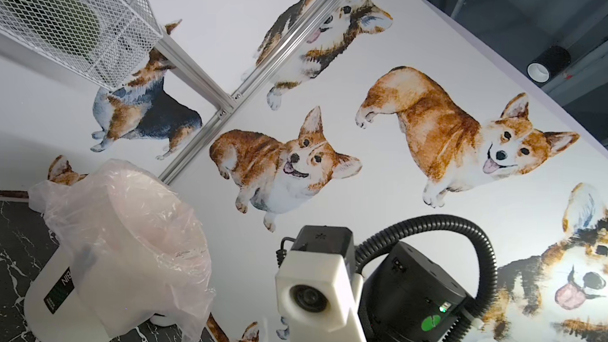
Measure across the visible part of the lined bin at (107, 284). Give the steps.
Physical size ≈ 24.2 cm
Edges: (118, 335), (124, 160)
Size in the image = √((124 − 118)² + (335 − 160)²) = 175 px
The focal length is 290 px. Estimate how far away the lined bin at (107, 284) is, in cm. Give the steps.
Depth = focal length × physical size / size in the image = 290 × 24.2 / 175 = 40.1 cm
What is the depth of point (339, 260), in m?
0.139
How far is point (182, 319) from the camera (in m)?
0.391
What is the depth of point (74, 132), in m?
0.601
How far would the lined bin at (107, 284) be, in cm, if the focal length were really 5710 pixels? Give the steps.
Depth = focal length × physical size / size in the image = 5710 × 24.2 / 175 = 789.6 cm
